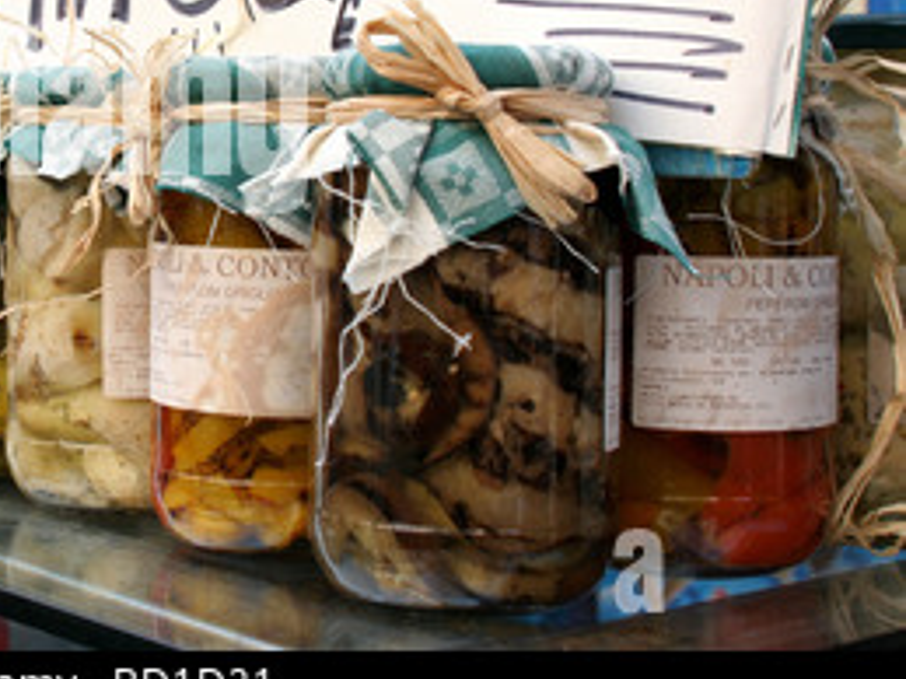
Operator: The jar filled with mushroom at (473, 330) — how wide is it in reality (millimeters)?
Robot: Somewhere near 82 mm.
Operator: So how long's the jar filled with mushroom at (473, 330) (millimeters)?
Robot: 155 mm.
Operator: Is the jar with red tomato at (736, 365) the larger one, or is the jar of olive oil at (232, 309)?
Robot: The jar of olive oil, in real size.
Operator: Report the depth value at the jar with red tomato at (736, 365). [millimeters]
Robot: Approximately 768 mm.
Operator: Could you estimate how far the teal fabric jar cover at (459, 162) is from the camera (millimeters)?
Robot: 729 mm.
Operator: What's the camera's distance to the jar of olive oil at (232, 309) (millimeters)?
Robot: The jar of olive oil at (232, 309) sits about 795 mm away.
